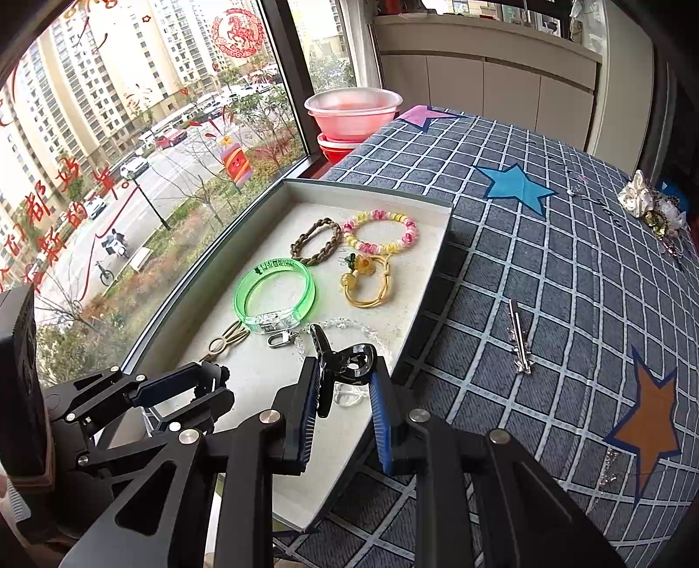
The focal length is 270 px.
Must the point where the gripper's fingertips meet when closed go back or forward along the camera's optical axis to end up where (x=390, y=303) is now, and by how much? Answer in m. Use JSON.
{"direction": "forward", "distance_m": 0.092}

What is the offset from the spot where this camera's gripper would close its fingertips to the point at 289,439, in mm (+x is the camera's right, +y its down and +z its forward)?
(-17, 6, -57)

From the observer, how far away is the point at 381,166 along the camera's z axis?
1.160 feet

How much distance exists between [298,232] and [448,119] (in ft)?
1.422

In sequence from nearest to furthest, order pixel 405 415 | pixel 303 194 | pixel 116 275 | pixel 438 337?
1. pixel 405 415
2. pixel 438 337
3. pixel 303 194
4. pixel 116 275

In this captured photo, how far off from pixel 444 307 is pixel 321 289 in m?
0.109

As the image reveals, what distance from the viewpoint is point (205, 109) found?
2.192 ft

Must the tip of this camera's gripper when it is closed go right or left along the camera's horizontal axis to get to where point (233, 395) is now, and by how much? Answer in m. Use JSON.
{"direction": "left", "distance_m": 0.072}

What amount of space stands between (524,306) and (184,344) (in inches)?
12.76

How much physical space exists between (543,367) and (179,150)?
1.016 meters

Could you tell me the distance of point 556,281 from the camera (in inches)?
7.93

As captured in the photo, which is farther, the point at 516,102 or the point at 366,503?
the point at 516,102

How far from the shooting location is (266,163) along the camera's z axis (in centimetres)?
101.9

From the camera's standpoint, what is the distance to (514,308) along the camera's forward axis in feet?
0.615

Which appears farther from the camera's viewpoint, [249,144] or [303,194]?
[249,144]

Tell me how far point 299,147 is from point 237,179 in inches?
15.90

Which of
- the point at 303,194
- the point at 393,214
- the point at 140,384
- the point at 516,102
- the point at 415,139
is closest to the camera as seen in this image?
the point at 140,384

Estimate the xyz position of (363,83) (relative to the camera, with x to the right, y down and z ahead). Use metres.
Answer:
(0.112, -1.148, 1.093)

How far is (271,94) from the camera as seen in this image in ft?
2.819

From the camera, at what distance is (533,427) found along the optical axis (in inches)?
5.59

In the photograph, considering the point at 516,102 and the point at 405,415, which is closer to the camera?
the point at 405,415

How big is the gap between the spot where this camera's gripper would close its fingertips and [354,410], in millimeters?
65

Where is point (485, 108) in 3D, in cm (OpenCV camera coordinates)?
(72.1, -95.7, 95.4)

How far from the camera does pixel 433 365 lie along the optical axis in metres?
0.188

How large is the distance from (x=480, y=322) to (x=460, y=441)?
0.495ft

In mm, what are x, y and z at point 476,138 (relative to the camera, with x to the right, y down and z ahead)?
(241, -287, 376)

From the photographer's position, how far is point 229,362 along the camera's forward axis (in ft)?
0.711
